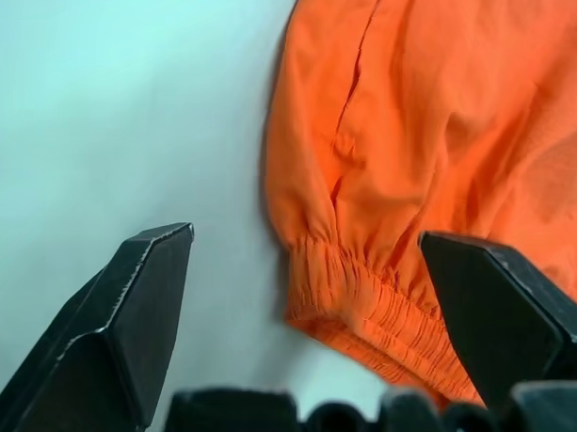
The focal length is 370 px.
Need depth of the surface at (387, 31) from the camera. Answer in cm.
13.3cm
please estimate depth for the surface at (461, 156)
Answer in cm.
15.5cm
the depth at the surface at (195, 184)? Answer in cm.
12.5cm
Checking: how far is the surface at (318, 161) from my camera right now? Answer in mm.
127mm
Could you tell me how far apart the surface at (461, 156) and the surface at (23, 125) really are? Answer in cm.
15.5cm
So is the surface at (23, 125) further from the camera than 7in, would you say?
no
